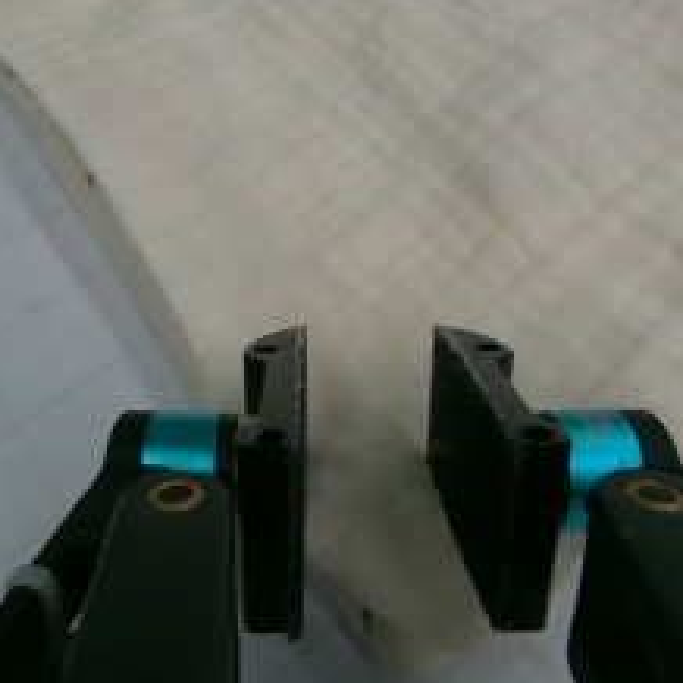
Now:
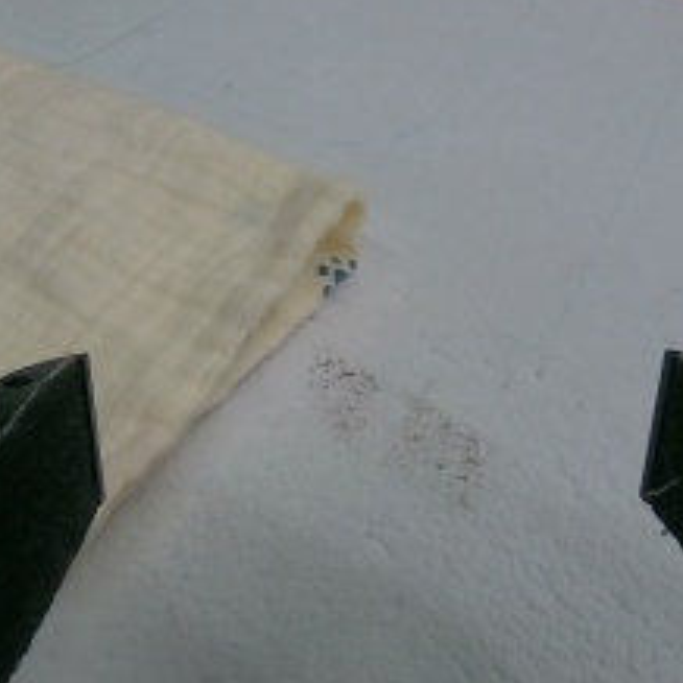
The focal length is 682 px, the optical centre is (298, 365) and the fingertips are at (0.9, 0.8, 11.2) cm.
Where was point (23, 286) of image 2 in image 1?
[448, 178]
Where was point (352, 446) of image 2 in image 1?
out of view
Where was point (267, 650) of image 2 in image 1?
out of view
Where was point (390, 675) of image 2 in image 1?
out of view
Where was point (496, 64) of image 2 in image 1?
out of view
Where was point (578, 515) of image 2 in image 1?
out of view
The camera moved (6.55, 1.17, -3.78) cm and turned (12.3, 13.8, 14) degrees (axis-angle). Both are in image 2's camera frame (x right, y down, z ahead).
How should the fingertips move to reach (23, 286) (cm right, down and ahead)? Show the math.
Match in image 1: (448, 178)
Lens distortion: small
Corrected for the turn = (448, 178) rotated by (-12.3, -13.8, -14) degrees = (251, 321)
Parallax in x = 251 - 23 = 228 px
Pixels from centre = 251 - 298 = -47 px
Depth = (focal length * move right - pixels from centre * move ahead) / parallax = (682 * 6.55 - (-47) * (-3.78)) / 228 = (4467.1 - 177.66) / 228 = 4289.44 / 228 = 18.8 cm
Right of the camera = (x - centre x) * depth / focal length = (23 - 298) * 18.8 / 682 = -7.6 cm
Down from the camera = (y - centre y) * depth / focal length = (286 - 365) * 18.8 / 682 = -2.2 cm
From the fingertips = (right, down, depth) - fingertips = (-7.6, -2.2, 18.8) - (0.9, 0.8, 11.2) = (-8.5, -3.0, 7.6) cm
Between the fingers? no
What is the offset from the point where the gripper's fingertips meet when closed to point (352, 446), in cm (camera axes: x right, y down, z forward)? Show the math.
Match in image 1: out of view, so can't triangulate
Estimated depth: about 15.9 cm
Right of the camera = (x - centre x) * depth / focal length = (352 - 298) * 15.9 / 682 = 1.3 cm
Down from the camera = (y - centre y) * depth / focal length = (446 - 365) * 15.9 / 682 = 1.9 cm
From the fingertips = (right, down, depth) - fingertips = (1.3, 1.9, 15.9) - (0.9, 0.8, 11.2) = (0.4, 1.1, 4.7) cm
Between the fingers? no
